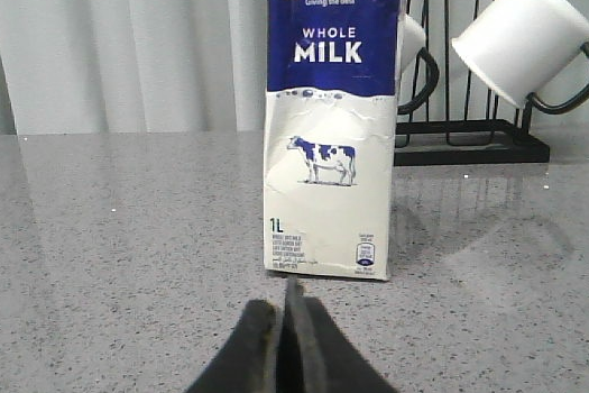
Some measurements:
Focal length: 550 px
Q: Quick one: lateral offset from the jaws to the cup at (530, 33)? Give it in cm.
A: Right: 21.4 centimeters.
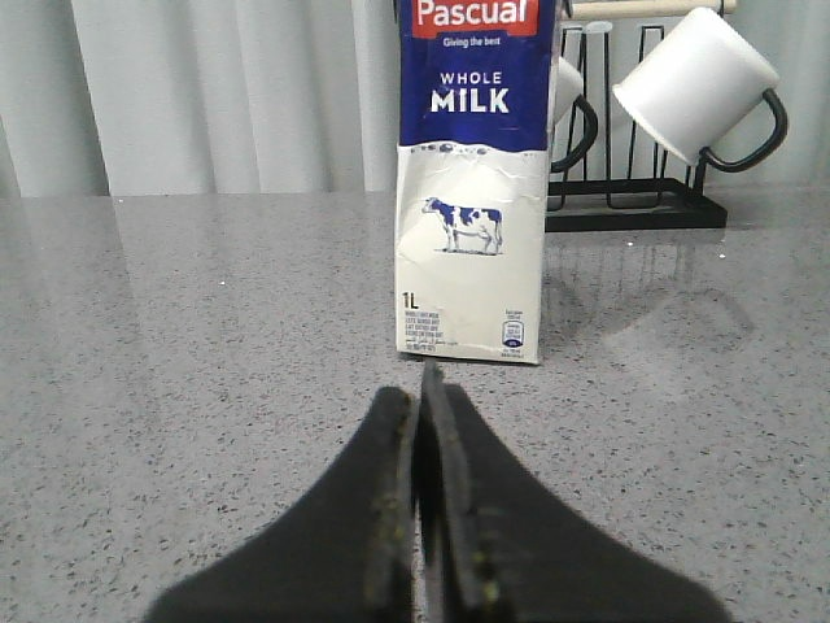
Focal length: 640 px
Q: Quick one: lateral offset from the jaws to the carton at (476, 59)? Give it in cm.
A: Right: 3.0 centimeters.
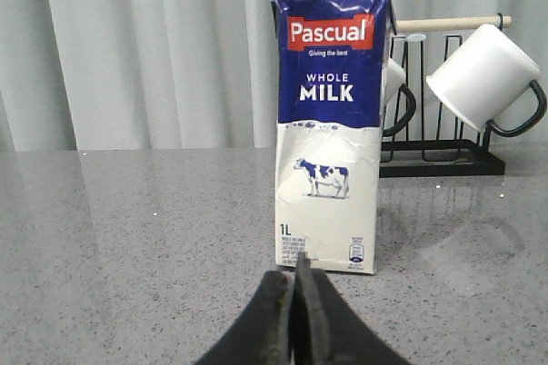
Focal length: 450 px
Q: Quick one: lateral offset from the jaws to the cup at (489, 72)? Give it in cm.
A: Right: 21.3 centimeters.
